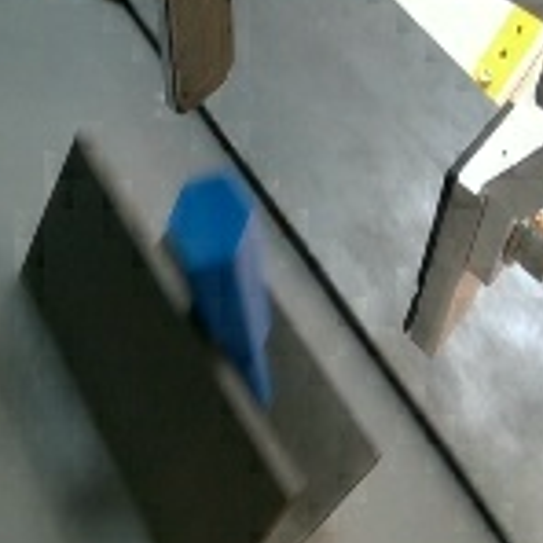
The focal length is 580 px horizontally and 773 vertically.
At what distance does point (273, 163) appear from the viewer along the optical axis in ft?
1.470

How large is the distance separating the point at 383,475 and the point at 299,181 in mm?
197

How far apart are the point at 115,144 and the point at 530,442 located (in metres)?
0.289

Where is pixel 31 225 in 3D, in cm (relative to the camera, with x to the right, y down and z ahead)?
(-9.9, -1.4, 23.7)

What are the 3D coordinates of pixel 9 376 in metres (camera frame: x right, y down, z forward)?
(-0.084, 0.025, 0.182)

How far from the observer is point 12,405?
176 millimetres

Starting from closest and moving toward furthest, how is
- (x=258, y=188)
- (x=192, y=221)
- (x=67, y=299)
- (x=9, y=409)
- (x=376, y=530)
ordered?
(x=192, y=221), (x=9, y=409), (x=67, y=299), (x=376, y=530), (x=258, y=188)

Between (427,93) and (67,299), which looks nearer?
(67,299)

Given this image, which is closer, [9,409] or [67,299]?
[9,409]

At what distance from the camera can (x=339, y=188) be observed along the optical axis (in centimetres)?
43.8

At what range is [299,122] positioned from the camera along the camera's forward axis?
18.25 inches

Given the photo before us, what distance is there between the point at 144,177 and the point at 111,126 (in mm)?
36

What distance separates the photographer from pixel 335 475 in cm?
22.1

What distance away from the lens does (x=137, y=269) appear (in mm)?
182

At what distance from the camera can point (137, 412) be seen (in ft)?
0.595

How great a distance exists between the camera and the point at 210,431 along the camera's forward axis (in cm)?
16.5

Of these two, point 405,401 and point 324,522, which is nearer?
point 324,522

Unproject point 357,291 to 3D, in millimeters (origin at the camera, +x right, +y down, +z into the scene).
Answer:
(60, 11, 404)

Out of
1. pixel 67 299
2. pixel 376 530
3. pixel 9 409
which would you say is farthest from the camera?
pixel 376 530

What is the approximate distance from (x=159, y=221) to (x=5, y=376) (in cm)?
14.2

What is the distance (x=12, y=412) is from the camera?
17.4 cm

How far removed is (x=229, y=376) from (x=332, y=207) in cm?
27.8
